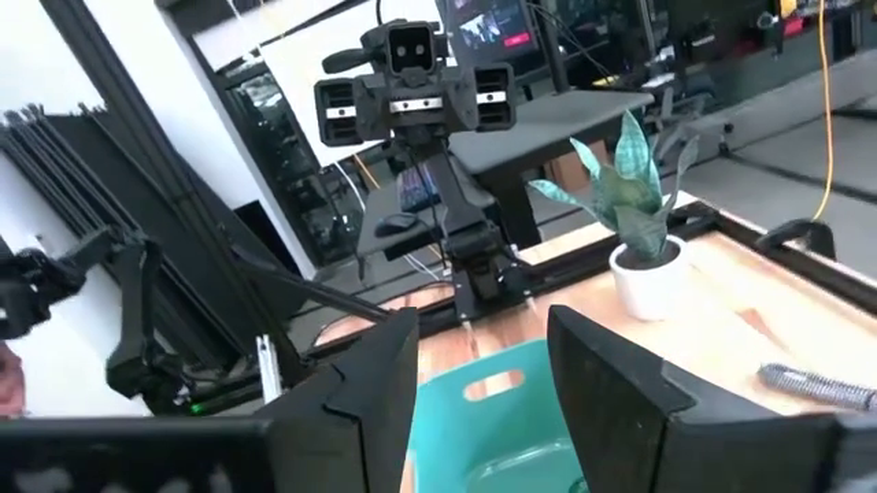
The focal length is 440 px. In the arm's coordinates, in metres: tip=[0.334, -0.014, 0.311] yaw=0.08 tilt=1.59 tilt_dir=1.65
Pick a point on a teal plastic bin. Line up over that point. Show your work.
Teal plastic bin: at (491, 445)
Where the gripper would land: below the picture
Offset right in the picture: about -0.071 m
Offset up in the picture: about 0.264 m
Picture right, in the arm's axes = (cos(yaw), sin(yaw)) = (cos(0.08), sin(0.08)) = (0.997, 0.080)
Picture up, in the arm's axes = (-sin(yaw), cos(yaw)) = (-0.080, 0.997)
Move = offset right * picture right + offset up * picture up = -0.071 * (0.997, 0.080) + 0.264 * (-0.080, 0.997) = (-0.092, 0.258) m
Target = tip + move = (0.334, -0.014) + (-0.092, 0.258) = (0.242, 0.244) m
Length of the move = sqrt((-0.092)^2 + 0.258^2) = 0.274 m
Lined up to begin with (within 0.02 m)? 0.274 >= 0.02, so no
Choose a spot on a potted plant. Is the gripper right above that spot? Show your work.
Potted plant: at (628, 206)
Where the gripper would land: below the picture
Offset right in the picture: about 0.156 m
Offset up in the picture: about 0.392 m
Picture right, in the arm's axes = (cos(yaw), sin(yaw)) = (cos(0.08), sin(0.08)) = (0.997, 0.080)
Picture up, in the arm's axes = (-sin(yaw), cos(yaw)) = (-0.080, 0.997)
Move = offset right * picture right + offset up * picture up = 0.156 * (0.997, 0.080) + 0.392 * (-0.080, 0.997) = (0.124, 0.403) m
Target = tip + move = (0.334, -0.014) + (0.124, 0.403) = (0.458, 0.389) m
Length of the move = sqrt(0.124^2 + 0.403^2) = 0.422 m
Lined up (within 0.02 m)? 0.422 >= 0.02, so no
